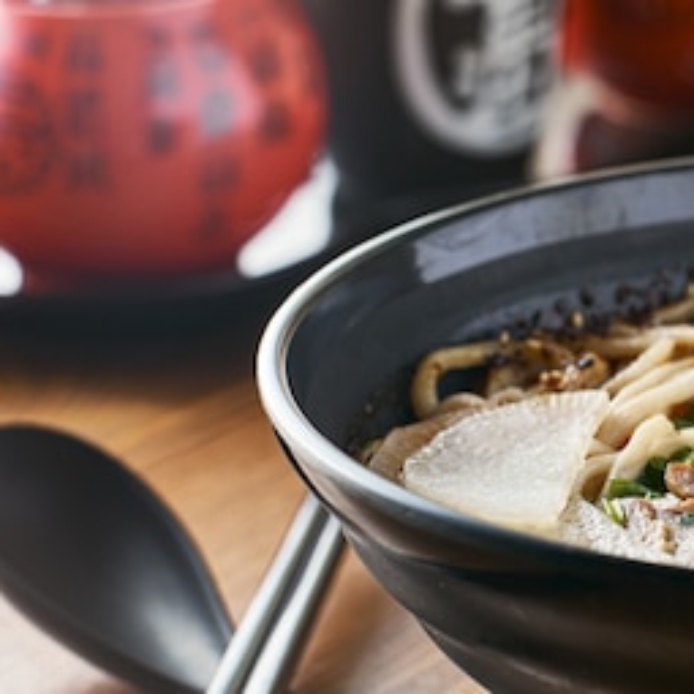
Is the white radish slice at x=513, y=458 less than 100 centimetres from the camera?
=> yes
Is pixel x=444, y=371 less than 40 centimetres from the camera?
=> no
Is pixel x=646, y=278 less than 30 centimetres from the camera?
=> no
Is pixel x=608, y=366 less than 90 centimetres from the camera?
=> yes
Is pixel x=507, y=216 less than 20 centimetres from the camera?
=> no
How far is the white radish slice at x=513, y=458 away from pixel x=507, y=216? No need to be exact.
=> 7 centimetres
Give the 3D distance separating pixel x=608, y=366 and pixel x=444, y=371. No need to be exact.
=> 4 centimetres
